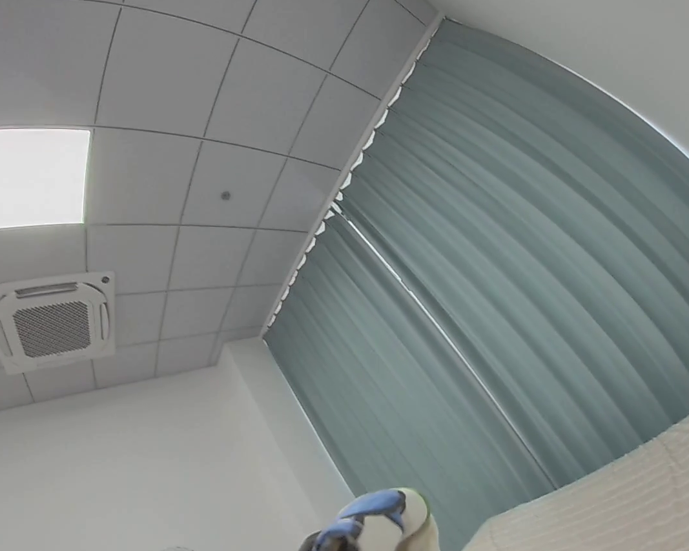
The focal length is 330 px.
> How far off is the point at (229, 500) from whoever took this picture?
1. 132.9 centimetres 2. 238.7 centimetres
2
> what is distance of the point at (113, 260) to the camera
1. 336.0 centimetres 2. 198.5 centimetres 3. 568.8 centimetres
2
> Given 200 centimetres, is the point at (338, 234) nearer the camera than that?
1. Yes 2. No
2
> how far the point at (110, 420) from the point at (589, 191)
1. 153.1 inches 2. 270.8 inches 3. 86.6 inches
1
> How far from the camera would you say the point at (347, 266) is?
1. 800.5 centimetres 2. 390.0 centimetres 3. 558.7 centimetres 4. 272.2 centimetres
4
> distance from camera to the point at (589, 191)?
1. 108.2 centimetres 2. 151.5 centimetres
2
